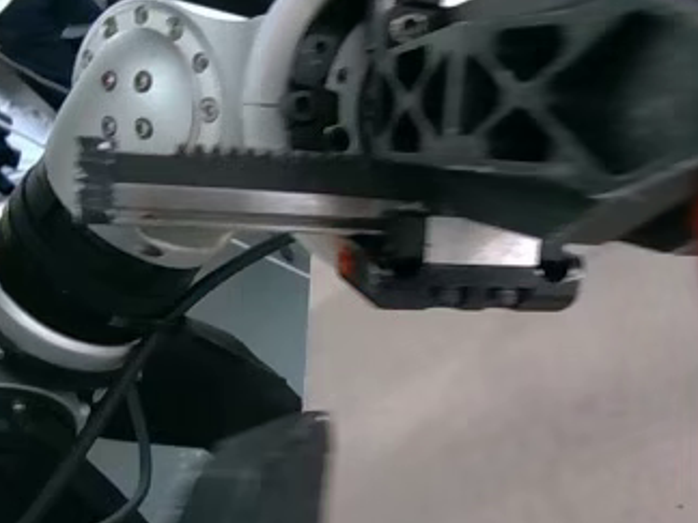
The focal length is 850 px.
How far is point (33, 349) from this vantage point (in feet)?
0.922

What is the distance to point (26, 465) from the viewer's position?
0.294m

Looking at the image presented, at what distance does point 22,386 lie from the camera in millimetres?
288

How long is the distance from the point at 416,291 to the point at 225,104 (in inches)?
3.29

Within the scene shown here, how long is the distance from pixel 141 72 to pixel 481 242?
11.8cm

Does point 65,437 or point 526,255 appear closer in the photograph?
point 526,255

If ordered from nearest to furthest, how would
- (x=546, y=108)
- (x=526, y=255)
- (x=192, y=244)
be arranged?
1. (x=546, y=108)
2. (x=526, y=255)
3. (x=192, y=244)

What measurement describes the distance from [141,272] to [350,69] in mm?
136

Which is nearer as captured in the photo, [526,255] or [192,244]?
[526,255]

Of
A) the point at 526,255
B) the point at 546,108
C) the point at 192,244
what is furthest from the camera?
the point at 192,244

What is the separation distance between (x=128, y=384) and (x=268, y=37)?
0.164 metres

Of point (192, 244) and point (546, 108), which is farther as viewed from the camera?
point (192, 244)

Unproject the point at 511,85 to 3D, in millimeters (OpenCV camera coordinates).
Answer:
(16, -17, 83)

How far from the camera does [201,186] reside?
4.44 inches

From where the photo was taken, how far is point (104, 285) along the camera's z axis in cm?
26.7

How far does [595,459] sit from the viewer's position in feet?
0.804

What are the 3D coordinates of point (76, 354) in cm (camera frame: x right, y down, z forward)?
(-8.7, 3.0, 28.3)

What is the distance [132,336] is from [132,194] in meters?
0.185

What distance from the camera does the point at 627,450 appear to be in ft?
0.784

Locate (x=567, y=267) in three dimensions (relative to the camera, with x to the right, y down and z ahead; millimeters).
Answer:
(35, 1, 134)

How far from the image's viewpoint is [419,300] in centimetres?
12.9

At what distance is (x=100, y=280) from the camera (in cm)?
26.5

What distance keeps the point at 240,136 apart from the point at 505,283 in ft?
0.261
